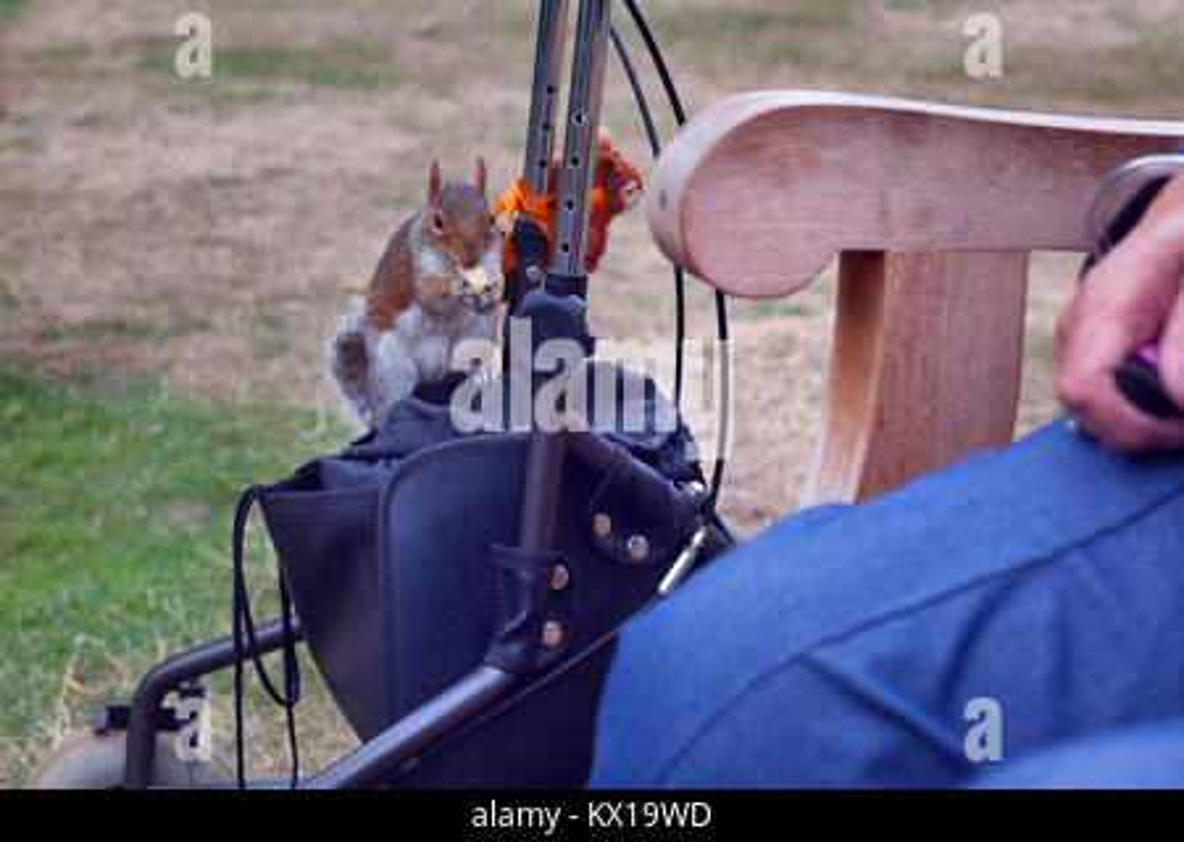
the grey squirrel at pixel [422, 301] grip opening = 0.11 meters
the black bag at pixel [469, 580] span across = 0.31 meters
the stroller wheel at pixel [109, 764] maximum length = 0.17 meters
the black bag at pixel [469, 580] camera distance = 1.38 meters
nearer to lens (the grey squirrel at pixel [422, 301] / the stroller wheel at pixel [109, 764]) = the grey squirrel
